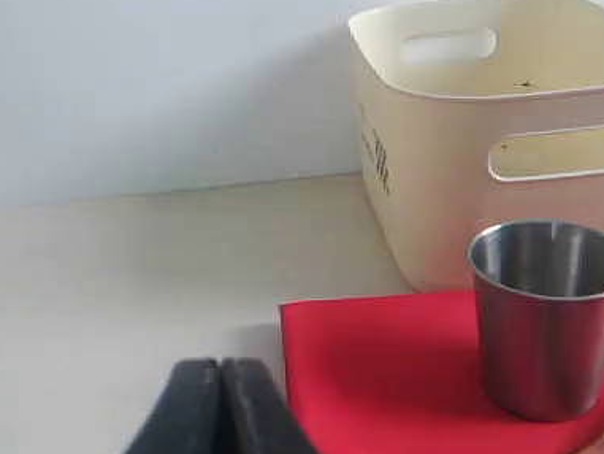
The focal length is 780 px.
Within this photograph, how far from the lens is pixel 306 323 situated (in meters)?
0.472

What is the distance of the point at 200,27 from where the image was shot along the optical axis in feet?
2.011

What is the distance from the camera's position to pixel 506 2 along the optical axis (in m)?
0.629

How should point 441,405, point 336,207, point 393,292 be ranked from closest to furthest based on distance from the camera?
point 441,405, point 393,292, point 336,207

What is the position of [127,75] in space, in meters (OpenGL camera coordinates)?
(-0.142, 0.124, -0.625)

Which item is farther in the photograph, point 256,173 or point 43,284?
point 256,173

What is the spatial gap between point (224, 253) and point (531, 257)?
0.791ft

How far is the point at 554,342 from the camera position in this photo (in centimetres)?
36.7

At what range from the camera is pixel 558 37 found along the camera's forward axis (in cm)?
62.0

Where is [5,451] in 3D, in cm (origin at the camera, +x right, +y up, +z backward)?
(-15.7, -11.9, -40.6)

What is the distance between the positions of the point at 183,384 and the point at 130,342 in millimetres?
398

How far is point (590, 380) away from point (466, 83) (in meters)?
0.333

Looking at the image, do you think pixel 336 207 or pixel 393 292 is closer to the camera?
pixel 393 292

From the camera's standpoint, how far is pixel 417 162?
46.7 centimetres

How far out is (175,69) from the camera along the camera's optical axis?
62.7 centimetres

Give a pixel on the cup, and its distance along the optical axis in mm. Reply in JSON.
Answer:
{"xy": [550, 315], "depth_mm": 359}

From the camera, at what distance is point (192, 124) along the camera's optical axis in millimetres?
653

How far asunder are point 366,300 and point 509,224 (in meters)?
0.112
